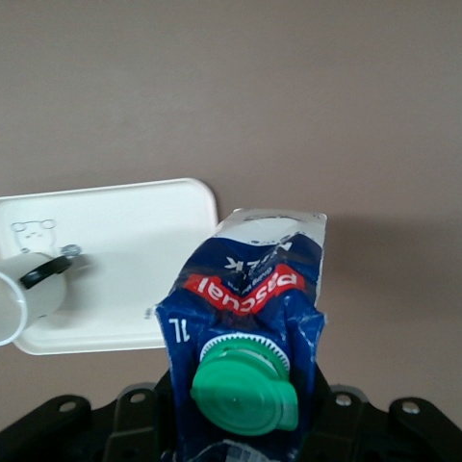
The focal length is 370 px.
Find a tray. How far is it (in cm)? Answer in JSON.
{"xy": [132, 235], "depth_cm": 48.3}
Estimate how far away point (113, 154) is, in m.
0.467
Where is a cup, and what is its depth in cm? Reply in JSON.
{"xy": [34, 291], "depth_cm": 43.4}
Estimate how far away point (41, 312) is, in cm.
45.6
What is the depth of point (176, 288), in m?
0.133
